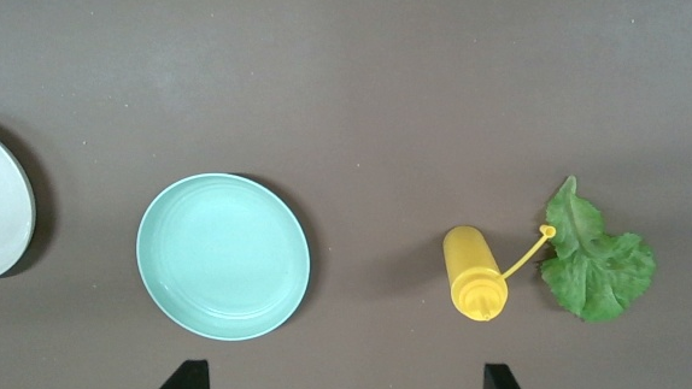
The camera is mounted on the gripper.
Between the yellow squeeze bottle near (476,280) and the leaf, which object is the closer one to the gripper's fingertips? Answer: the yellow squeeze bottle
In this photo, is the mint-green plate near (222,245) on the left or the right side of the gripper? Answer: left
